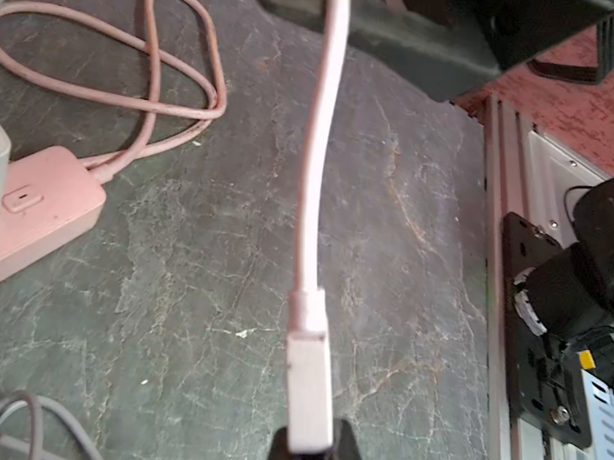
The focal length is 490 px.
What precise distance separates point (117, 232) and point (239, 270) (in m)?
0.079

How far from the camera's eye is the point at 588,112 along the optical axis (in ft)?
2.078

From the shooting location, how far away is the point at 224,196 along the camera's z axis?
354 millimetres

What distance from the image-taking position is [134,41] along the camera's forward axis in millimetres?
379

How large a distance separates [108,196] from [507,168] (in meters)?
0.440

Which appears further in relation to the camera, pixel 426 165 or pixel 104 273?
pixel 426 165

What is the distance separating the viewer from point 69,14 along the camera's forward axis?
0.359 m

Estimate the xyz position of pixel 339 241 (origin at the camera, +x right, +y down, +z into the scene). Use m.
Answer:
(0.025, 0.007, 0.383)

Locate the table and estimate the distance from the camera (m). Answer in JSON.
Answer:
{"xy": [146, 281], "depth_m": 0.295}

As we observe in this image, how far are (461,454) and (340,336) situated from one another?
10.6cm

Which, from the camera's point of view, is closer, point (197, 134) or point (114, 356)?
point (114, 356)

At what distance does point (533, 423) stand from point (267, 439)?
21.2cm

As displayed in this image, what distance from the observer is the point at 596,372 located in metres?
0.433

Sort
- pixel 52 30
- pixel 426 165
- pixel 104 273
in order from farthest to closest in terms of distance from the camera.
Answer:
1. pixel 426 165
2. pixel 52 30
3. pixel 104 273

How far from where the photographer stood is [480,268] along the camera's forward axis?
1.469ft

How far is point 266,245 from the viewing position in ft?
1.147

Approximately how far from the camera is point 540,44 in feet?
0.366

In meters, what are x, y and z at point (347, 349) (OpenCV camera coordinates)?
(0.027, 0.073, 0.338)

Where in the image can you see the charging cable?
[328,39]
